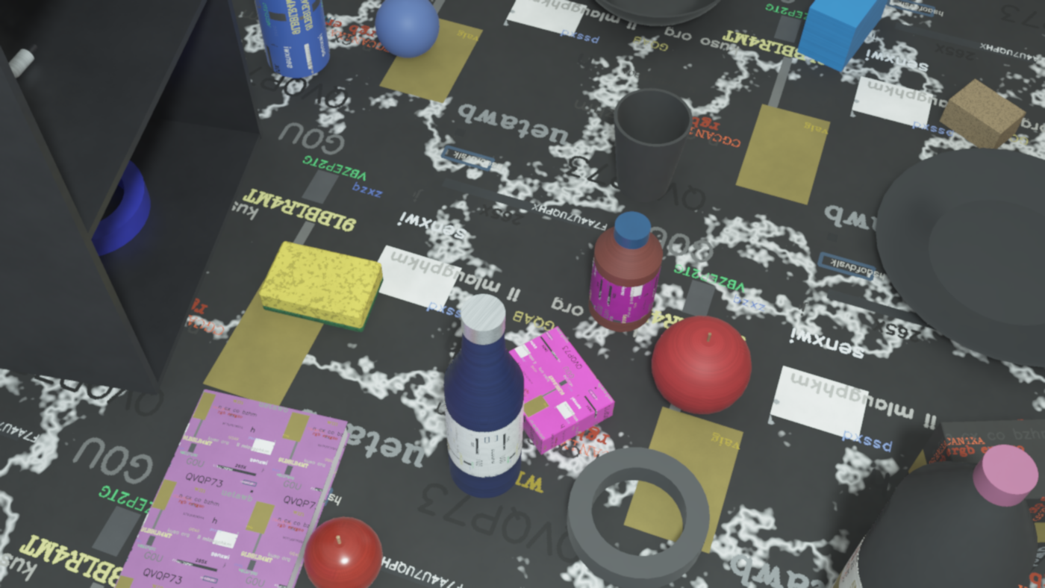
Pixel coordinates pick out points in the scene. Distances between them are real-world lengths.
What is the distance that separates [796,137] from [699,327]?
320mm

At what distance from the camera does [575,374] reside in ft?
3.30

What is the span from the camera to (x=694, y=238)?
3.690 feet

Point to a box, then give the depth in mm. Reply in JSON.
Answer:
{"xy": [982, 116], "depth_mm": 1177}

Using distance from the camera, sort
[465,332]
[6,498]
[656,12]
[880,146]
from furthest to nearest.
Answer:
[656,12] > [880,146] > [6,498] > [465,332]

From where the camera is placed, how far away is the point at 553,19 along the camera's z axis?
4.239 feet

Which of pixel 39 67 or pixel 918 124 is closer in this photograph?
pixel 39 67

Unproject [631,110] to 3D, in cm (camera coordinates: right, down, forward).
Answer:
(10.4, -17.4, 111.7)

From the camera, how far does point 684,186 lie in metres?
1.16

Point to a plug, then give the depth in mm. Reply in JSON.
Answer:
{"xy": [22, 60], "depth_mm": 922}

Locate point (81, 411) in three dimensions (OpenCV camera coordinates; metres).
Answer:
(-0.377, 0.100, 1.006)

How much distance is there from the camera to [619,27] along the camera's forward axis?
4.224 feet

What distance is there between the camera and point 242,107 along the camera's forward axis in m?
1.15

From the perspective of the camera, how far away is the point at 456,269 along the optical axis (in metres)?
1.10

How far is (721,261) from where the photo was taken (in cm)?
111.0

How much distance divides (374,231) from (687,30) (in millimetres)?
427

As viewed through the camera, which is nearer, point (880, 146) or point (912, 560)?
point (912, 560)

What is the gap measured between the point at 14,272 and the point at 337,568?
1.083 ft

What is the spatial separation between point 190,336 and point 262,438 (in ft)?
0.46
